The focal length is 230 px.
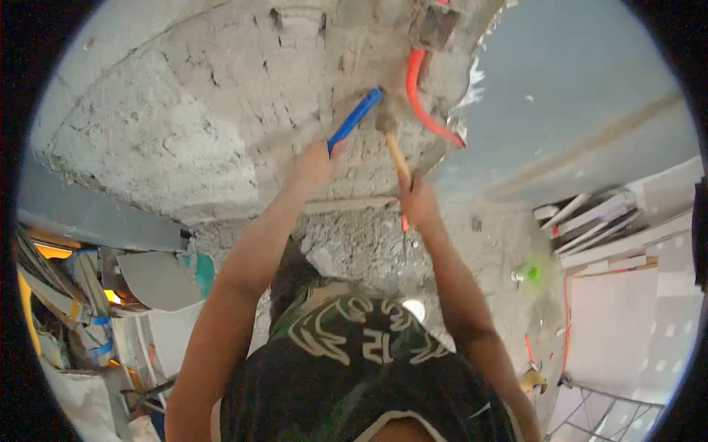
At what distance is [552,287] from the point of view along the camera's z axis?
165.9 cm

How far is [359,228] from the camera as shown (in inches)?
54.57

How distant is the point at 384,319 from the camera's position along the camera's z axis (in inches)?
12.34

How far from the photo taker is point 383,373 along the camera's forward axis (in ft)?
0.74

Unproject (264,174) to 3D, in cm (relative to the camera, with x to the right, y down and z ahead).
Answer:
(-39.3, -23.4, 80.0)

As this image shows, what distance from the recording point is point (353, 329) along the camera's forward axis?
276mm

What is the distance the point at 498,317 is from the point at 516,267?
1.557 feet

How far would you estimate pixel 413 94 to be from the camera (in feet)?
1.22

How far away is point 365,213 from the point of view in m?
1.39

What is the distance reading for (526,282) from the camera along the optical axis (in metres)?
1.68

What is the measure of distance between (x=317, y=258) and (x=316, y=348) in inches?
44.47

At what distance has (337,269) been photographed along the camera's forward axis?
1.37 meters

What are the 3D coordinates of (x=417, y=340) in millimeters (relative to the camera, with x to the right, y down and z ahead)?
(75, 155, 299)

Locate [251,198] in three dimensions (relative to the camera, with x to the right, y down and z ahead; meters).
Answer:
(-0.578, -0.181, 1.041)
